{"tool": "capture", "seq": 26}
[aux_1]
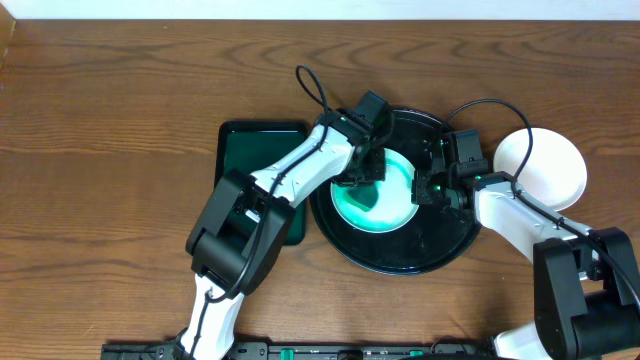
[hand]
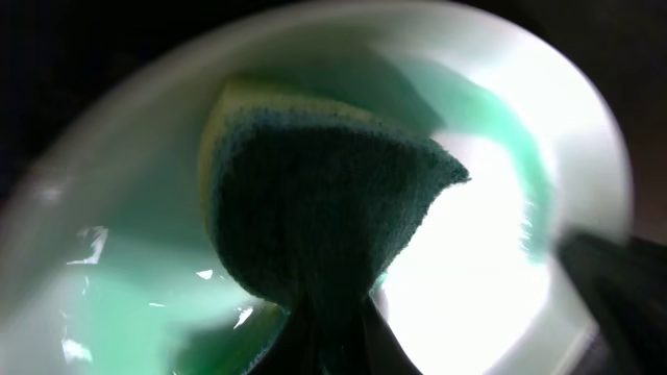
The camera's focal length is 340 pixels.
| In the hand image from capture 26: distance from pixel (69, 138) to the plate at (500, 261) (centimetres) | 14.0 |
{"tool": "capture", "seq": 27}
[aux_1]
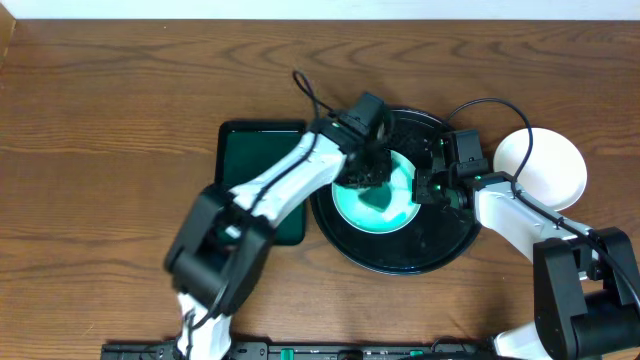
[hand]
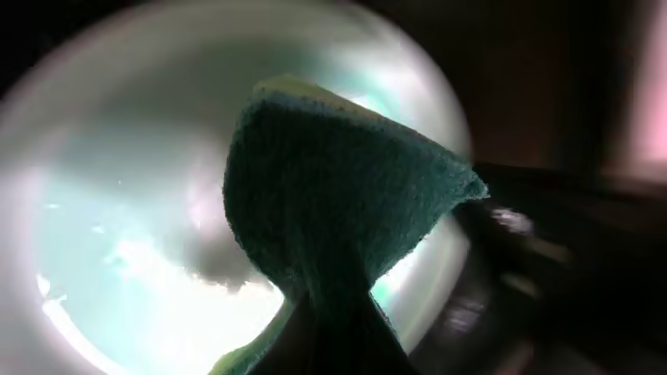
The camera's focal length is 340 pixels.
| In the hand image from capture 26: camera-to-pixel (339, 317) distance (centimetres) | 7.9 |
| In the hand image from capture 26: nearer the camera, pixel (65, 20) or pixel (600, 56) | pixel (65, 20) |
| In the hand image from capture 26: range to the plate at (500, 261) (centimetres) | 12.8 |
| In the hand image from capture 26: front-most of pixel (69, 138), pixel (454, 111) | pixel (69, 138) |
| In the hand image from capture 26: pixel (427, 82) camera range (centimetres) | 9.6 |
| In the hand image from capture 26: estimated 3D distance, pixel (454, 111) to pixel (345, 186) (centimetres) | 4.3 |
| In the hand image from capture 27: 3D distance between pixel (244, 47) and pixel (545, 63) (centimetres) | 17.3 |
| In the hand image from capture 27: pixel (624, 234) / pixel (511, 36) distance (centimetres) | 12.1 |
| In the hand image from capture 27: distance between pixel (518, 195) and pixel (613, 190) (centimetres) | 3.4 |
